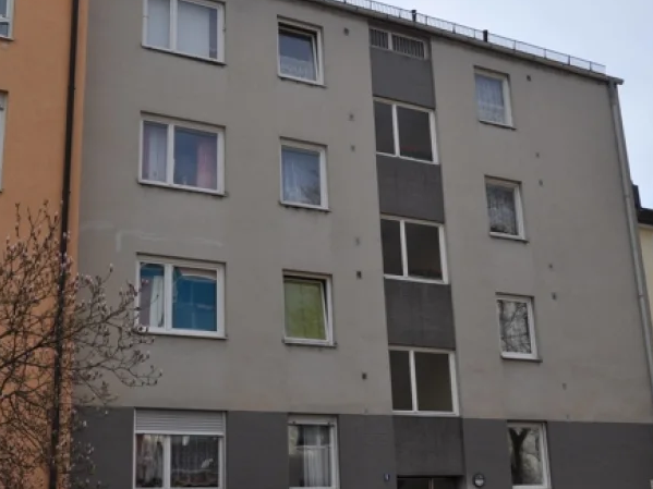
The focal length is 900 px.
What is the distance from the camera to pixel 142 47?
17.2 meters

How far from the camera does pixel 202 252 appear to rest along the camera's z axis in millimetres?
16439

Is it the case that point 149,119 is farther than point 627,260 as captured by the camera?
No

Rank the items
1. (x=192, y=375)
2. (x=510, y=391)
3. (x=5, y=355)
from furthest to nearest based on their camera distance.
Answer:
(x=510, y=391)
(x=192, y=375)
(x=5, y=355)

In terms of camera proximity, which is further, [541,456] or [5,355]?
[541,456]

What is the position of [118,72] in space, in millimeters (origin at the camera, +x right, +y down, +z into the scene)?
(-3880, -3210, 16777)

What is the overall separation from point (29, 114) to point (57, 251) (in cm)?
475

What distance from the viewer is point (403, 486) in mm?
17634

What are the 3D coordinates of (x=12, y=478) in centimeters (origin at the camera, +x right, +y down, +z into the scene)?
(-334, 250, 960)

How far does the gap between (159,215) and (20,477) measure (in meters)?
7.02

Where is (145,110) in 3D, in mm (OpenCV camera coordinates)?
(-3385, -2508, 16845)

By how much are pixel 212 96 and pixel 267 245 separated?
3175 mm

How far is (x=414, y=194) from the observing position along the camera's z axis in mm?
19307

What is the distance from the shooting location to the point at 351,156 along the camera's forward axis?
18.8 m

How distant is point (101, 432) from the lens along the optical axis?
1452 centimetres

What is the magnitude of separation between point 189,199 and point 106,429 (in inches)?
176

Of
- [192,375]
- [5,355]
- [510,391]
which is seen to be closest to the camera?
[5,355]

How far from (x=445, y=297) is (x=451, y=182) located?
271cm

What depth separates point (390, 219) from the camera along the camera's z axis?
62.3ft

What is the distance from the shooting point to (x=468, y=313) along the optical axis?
19.0 m

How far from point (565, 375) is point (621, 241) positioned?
419cm

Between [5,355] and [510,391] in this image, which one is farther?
[510,391]

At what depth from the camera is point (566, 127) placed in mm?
22359
